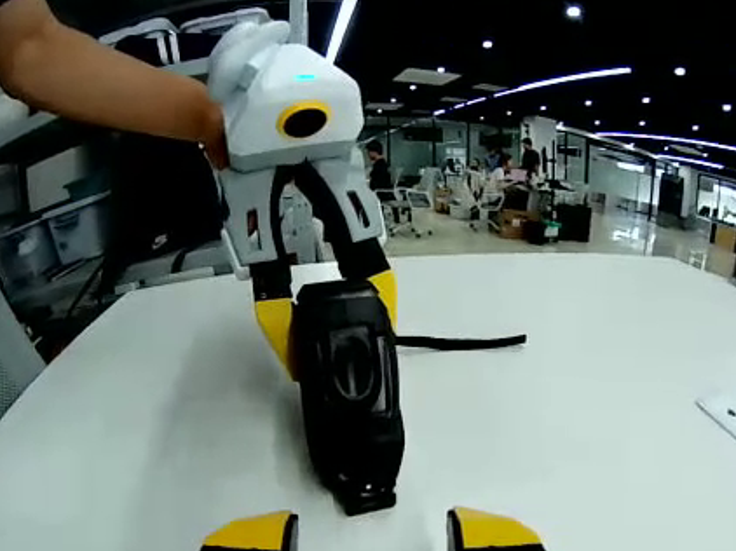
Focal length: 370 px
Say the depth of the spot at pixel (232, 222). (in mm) About 203 mm from the camera.
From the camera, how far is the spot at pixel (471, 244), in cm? Around 410.8 cm.
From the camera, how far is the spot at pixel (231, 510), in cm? 13.7 cm, roughly.
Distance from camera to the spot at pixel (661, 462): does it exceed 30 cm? No.
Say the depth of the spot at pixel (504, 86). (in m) 5.219 m or so.
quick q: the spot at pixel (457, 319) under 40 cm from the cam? Yes.
